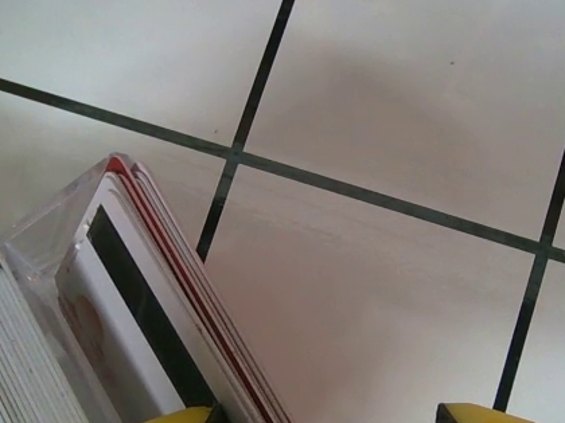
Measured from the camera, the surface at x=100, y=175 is 9.4 cm away.
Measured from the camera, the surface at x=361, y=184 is 16.5 cm away.
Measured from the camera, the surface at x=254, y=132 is 17.2 cm away.
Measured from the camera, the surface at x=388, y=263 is 16.0 cm away.
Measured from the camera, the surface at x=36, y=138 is 17.9 cm away.
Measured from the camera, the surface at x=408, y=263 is 16.0 cm away.
